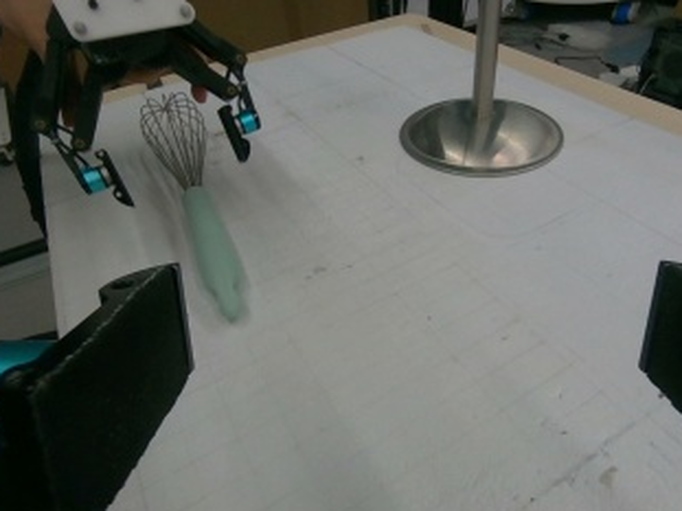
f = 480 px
Can you tell whether the pale green handle is farther from the camera or closer to it than the whisk? -> Closer
With the gripper fingers opening to 6 centimeters, is the pale green handle too wide to fit between them? (Y/N) -> N
Assuming the whisk stays put, should the pale green handle be carried down or up in the picture to reach it? -> Up
Which lateral direction should the pale green handle be displaced in so that it is horizontally centred in the frame, the camera remaining stationary? -> Right
Which way, right or left, should the whisk be shifted to be centred horizontally in the image? -> Right
